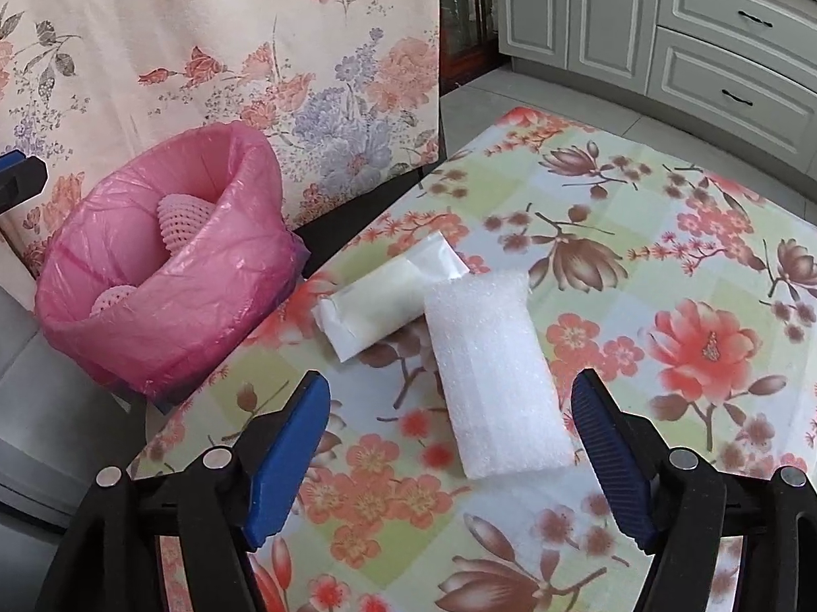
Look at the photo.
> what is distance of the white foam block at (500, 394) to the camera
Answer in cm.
17.9 cm.
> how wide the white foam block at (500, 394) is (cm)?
5.0 cm.
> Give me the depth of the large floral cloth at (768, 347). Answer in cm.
20.4 cm.
